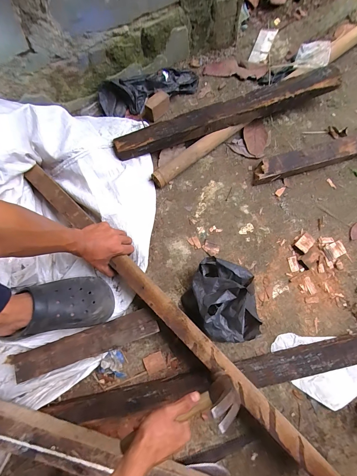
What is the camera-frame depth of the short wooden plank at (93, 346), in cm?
56.5
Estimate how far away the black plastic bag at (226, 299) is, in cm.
60.2
